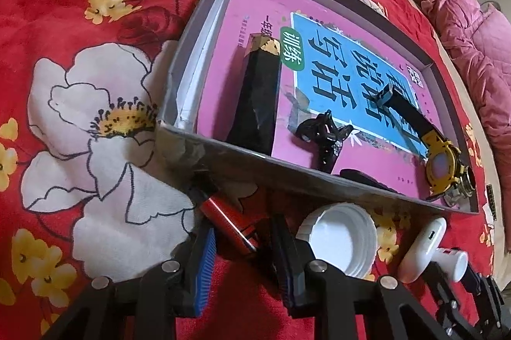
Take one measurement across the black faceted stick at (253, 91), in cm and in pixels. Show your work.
Physical size ~ 1.8 cm
Endpoints: (241, 88), (277, 97)
Size in pixels = sqrt((277 - 241)**2 + (97 - 88)**2) = 37 px
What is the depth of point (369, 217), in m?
0.123
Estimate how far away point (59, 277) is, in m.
0.066
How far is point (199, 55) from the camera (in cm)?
12.4
